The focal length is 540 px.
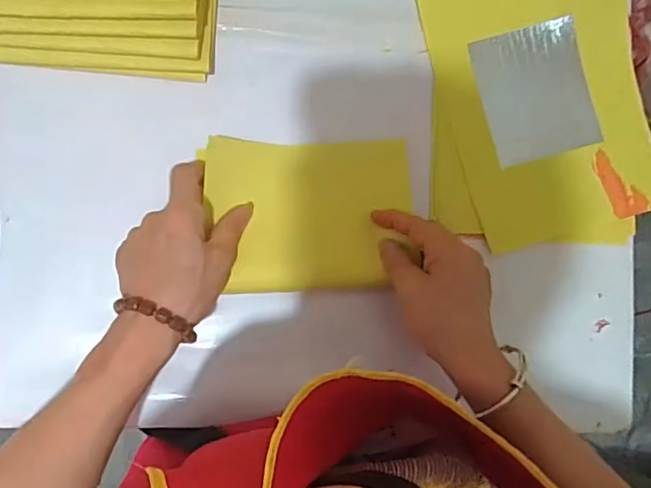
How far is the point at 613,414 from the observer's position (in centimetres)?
43.8

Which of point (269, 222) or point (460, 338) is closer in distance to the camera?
point (460, 338)

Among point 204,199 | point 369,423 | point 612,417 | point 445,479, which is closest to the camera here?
point 445,479

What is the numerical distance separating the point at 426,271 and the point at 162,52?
0.792 ft

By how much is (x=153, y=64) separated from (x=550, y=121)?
315 mm

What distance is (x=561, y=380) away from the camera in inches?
17.36

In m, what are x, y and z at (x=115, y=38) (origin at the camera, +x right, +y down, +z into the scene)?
(-0.149, -0.145, 0.375)

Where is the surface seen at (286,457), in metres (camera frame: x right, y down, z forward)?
(-0.015, 0.082, 0.204)

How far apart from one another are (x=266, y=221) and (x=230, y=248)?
0.058 m

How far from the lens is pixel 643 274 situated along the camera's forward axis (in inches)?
58.75

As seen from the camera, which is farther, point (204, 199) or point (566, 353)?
point (566, 353)

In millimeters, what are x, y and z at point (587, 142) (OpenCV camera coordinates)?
(209, -81, 450)

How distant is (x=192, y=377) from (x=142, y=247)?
11.2 centimetres

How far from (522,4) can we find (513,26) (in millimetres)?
17

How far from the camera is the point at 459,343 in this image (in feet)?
1.134

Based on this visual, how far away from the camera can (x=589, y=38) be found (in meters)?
0.452

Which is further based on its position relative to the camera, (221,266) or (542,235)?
(542,235)

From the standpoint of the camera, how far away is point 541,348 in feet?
1.466

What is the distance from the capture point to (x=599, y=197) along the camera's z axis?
1.468 feet

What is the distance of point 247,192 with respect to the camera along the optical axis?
39.8cm

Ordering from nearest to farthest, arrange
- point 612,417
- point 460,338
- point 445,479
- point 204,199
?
1. point 445,479
2. point 460,338
3. point 204,199
4. point 612,417

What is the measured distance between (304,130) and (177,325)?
191mm

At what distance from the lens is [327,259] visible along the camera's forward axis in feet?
1.345
